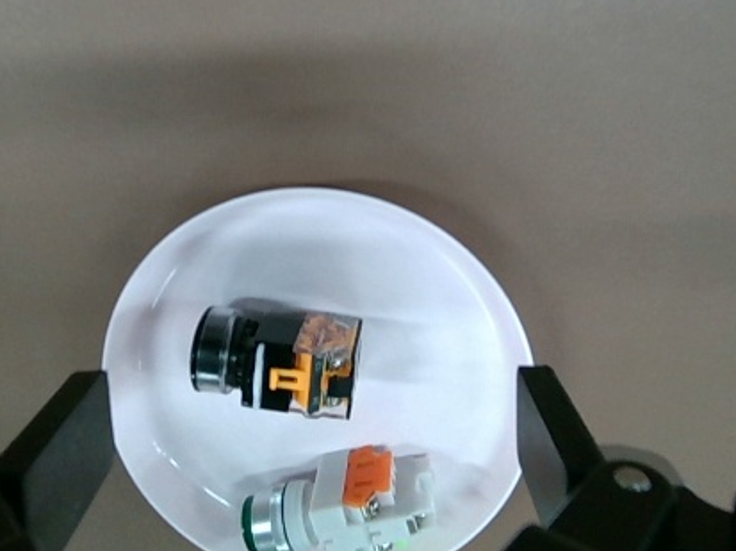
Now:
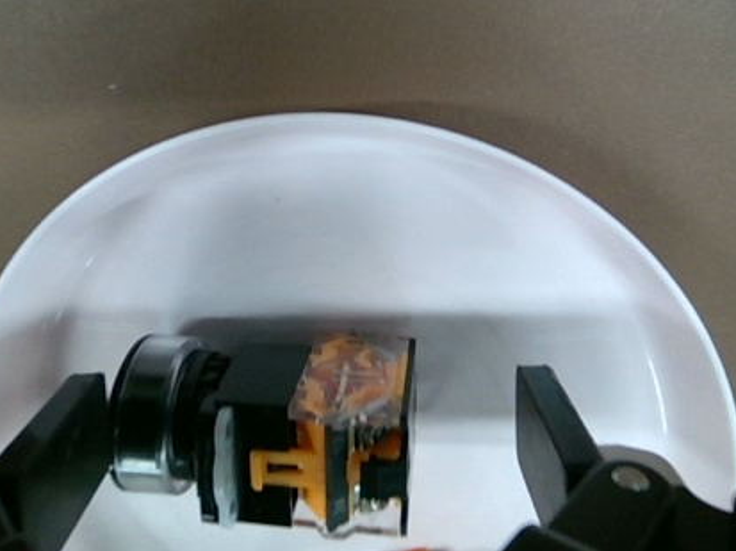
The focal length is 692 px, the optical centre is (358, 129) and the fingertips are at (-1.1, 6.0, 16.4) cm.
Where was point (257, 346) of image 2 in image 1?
[273, 318]
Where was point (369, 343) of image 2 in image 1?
[336, 319]
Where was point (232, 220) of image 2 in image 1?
[259, 246]
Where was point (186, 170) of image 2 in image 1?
[233, 218]
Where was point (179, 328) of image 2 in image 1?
[227, 309]
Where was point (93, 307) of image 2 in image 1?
[175, 296]
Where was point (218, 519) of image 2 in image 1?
[252, 404]
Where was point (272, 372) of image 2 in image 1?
[282, 330]
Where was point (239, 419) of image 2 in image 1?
[267, 351]
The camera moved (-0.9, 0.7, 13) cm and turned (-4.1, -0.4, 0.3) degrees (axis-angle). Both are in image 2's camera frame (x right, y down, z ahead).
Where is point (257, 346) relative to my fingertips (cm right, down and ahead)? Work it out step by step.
In image 1: (273, 318)
Lens distortion: small
Without the rotation = (273, 318) rotated by (4.1, 0.4, -0.3) degrees = (280, 266)
Shift in y = 266 - 346 = -80 px
Pixels from centre = 266 - 129 = 137 px
Depth = (focal length × move down - pixels from centre × move ahead) / shift = (692 × 0.7 - 137 × 13) / (-80) = (484.4 - 1781) / (-80) = -1296.6 / (-80) = 16.2 cm
Right of the camera = (x - centre x) × depth / focal length = (257 - 358) × 16.2 / 692 = -2.4 cm
Down from the camera = (y - centre y) × depth / focal length = (346 - 129) × 16.2 / 692 = 5.1 cm
From the fingertips = (right, down, depth) - fingertips = (-2.4, 5.1, 16.2) - (-1.1, 6.0, 16.4) = (-1.3, -0.9, -0.2) cm
Is that point where the fingertips would close? yes
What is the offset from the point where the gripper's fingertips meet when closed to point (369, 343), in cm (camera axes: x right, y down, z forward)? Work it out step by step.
In image 1: (336, 319)
Lens distortion: small
Without the rotation = (336, 319) rotated by (4.1, 0.4, -0.3) degrees = (342, 267)
Shift in y = 267 - 343 = -76 px
Pixels from centre = 267 - 129 = 138 px
Depth = (focal length × move down - pixels from centre × move ahead) / shift = (692 × 0.7 - 138 × 13) / (-76) = (484.4 - 1794) / (-76) = -1309.6 / (-76) = 17.2 cm
Right of the camera = (x - centre x) × depth / focal length = (369 - 358) × 17.2 / 692 = 0.3 cm
Down from the camera = (y - centre y) × depth / focal length = (343 - 129) × 17.2 / 692 = 5.3 cm
From the fingertips = (right, down, depth) - fingertips = (0.3, 5.3, 17.2) - (-1.1, 6.0, 16.4) = (1.4, -0.7, 0.8) cm
Is that point where the fingertips would close? maybe
